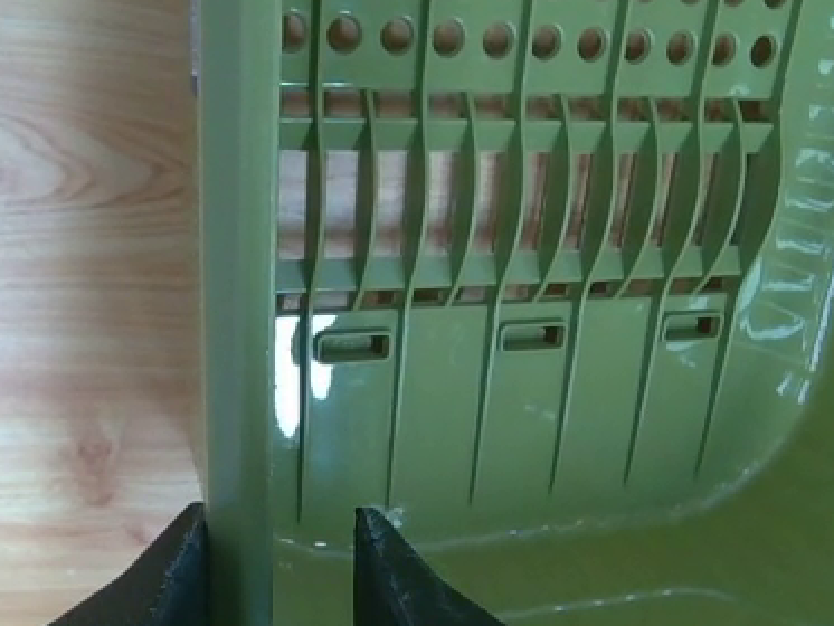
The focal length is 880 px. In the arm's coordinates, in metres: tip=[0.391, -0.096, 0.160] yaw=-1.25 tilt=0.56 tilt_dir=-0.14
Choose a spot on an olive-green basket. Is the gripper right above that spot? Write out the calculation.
Olive-green basket: pixel (593, 164)
Where the gripper would land: (164, 315)
Error right in the picture ≈ 0.138 m
Error up in the picture ≈ 0.046 m
Picture right, in the arm's axes = (cos(yaw), sin(yaw)) = (cos(-1.25), sin(-1.25)) = (0.315, -0.949)
Picture up, in the arm's axes = (-sin(yaw), cos(yaw)) = (0.949, 0.315)
Move = error right × picture right + error up × picture up = 0.138 × (0.315, -0.949) + 0.046 × (0.949, 0.315) = (0.087, -0.116) m
New position = tip + move = (0.391, -0.096) + (0.087, -0.116) = (0.478, -0.212) m
Length of the move = √(0.087² + (-0.116)²) = 0.145 m
Lined up (within 0.02 m)? 0.145 ≥ 0.02, so no
